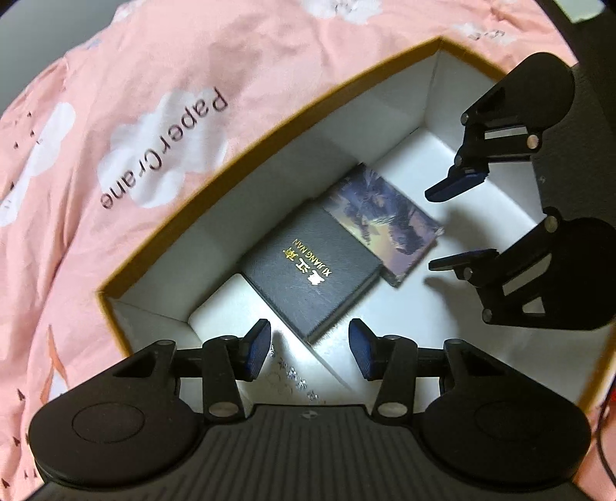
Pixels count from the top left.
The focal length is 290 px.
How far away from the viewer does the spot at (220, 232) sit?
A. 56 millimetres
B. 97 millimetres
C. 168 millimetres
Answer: C.
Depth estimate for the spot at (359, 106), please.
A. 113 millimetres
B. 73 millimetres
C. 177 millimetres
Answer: C.
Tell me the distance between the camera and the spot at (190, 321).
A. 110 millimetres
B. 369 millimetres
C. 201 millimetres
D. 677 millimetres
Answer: C.
